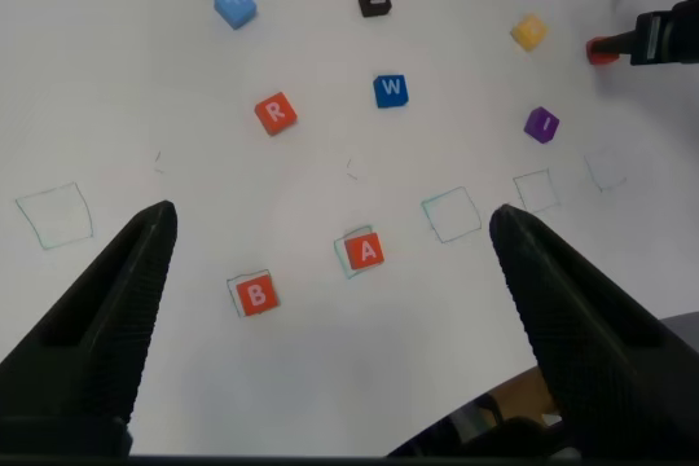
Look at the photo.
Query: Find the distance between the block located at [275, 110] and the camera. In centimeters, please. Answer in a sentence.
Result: In camera coordinates, the block located at [275, 110] has a depth of 39.8 centimeters.
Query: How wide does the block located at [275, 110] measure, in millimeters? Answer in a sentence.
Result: The block located at [275, 110] measures 33 millimeters across.
